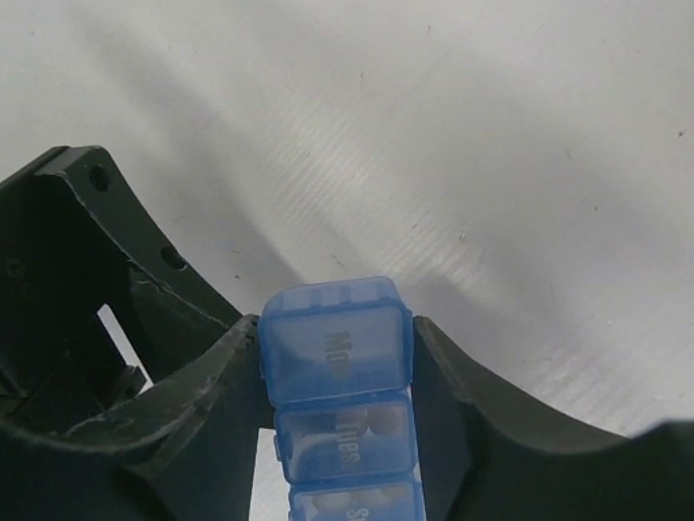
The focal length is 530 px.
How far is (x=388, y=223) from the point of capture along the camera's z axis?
0.764 ft

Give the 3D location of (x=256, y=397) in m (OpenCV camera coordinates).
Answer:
(-0.022, 0.033, 0.125)

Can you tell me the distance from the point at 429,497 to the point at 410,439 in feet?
0.109

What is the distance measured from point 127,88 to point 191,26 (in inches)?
1.81

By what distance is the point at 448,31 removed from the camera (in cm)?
23.0

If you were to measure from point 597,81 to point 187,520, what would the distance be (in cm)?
21.7

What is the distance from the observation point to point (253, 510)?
24.4 cm

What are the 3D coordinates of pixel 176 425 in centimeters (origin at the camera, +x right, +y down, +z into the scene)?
(-2.4, 2.3, 7.4)

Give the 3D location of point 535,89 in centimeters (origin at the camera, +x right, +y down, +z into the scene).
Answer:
(7.8, -7.1, 21.9)

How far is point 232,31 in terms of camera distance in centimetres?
25.7

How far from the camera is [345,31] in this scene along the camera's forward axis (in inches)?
9.52

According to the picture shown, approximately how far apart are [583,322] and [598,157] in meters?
0.067

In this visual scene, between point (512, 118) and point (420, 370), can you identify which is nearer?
point (420, 370)

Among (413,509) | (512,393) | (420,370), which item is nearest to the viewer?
(512,393)

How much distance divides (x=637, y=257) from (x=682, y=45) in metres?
0.085

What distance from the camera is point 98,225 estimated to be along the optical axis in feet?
0.492

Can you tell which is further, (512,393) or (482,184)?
(482,184)

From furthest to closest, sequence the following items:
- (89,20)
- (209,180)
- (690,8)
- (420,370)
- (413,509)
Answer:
1. (89,20)
2. (209,180)
3. (690,8)
4. (413,509)
5. (420,370)

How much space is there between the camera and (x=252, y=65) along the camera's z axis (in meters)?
0.253

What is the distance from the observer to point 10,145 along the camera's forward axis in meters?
0.289

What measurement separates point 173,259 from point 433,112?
12.8cm

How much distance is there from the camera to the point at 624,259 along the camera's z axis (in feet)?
0.683

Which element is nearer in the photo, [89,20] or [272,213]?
[272,213]
